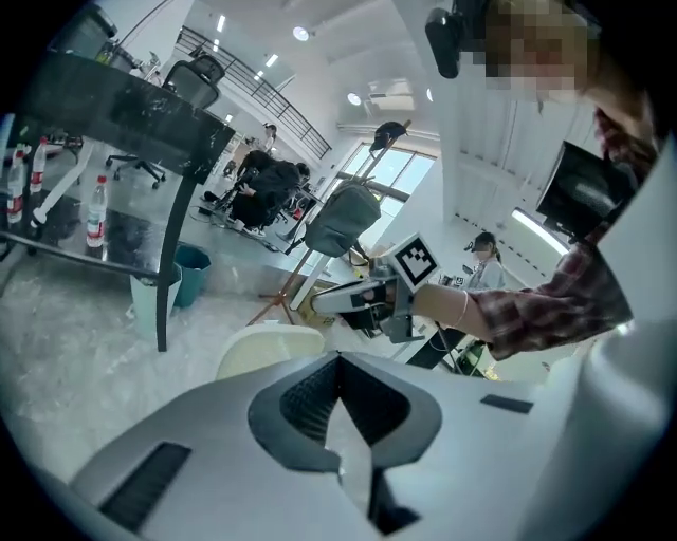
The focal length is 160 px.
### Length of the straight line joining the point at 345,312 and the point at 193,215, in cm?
Around 148 centimetres.

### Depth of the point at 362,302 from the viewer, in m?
Maybe 0.22 metres.

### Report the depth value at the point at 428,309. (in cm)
About 22 centimetres from the camera.

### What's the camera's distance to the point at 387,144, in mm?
Around 821 millimetres.

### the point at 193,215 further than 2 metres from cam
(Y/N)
N.

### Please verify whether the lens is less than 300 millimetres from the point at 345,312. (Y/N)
Y.

